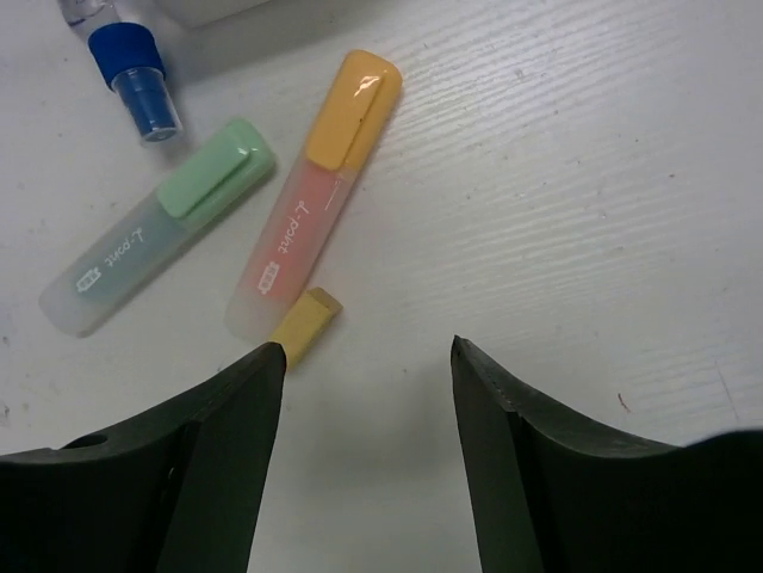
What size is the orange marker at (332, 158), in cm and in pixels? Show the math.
Actual size ≈ 12.1 cm
Edges: (246, 340), (380, 59)
Apparent size = √((380 − 246)² + (340 − 59)²) = 311 px
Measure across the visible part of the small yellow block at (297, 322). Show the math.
Actual size ≈ 1.4 cm
Edges: (287, 314), (316, 337)
Apparent size = √((316 − 287)² + (337 − 314)²) = 37 px
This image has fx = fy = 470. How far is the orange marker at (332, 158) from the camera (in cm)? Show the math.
Distance from the camera = focal length × actual size / apparent size = 470 × 12.1 / 311 = 18.3 cm
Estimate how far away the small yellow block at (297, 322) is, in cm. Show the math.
Distance from the camera = focal length × actual size / apparent size = 470 × 1.4 / 37 = 17.8 cm
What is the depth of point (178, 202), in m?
0.178
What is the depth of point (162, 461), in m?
0.068
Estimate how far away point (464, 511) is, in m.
0.190
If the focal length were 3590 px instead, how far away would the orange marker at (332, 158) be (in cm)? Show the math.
Distance from the camera = focal length × actual size / apparent size = 3590 × 12.1 / 311 = 139.7 cm
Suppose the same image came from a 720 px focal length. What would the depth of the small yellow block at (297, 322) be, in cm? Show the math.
Distance from the camera = focal length × actual size / apparent size = 720 × 1.4 / 37 = 27.2 cm
